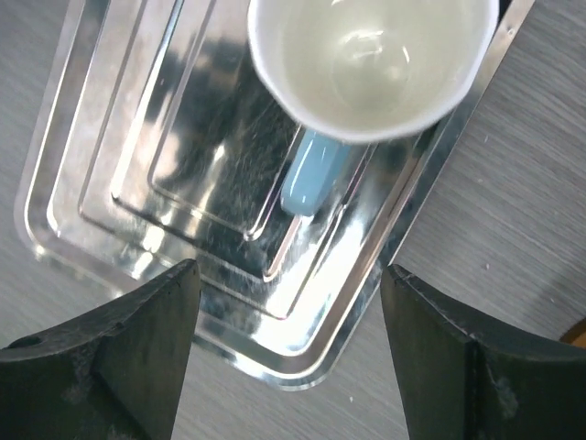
- What's the depth of the point at (62, 379) in this frame? Give it in cm. Answer in a sentence.
- The point at (62, 379) has a depth from the camera of 6.4 cm.
- Please tell me the depth of the point at (493, 92) as seen from the camera. Give it in cm. Answer in a sentence.
- Seen from the camera, the point at (493, 92) lies at a depth of 22.8 cm.
- Guess how far the point at (30, 25) is from the lens. Give it in cm. Answer in a sentence.
- The depth at the point at (30, 25) is 27.6 cm.
- Depth reading at the point at (66, 298)? Give it in cm. Answer in a sentence.
- The point at (66, 298) lies at roughly 31.0 cm from the camera.
- Tell me how far into the scene the point at (545, 47) sits, measured from the camera. Give it in cm. Answer in a sentence.
- Along the camera's viewing axis, the point at (545, 47) is 22.0 cm out.
- How far does the camera sit from the point at (81, 392)? Give it in cm. Answer in a sentence.
- The distance between the lens and the point at (81, 392) is 6.9 cm.
- What's the distance from my viewpoint to the point at (79, 329)? Give it in cm. Answer in a sentence.
- Relative to the camera, the point at (79, 329) sits at a depth of 8.5 cm.
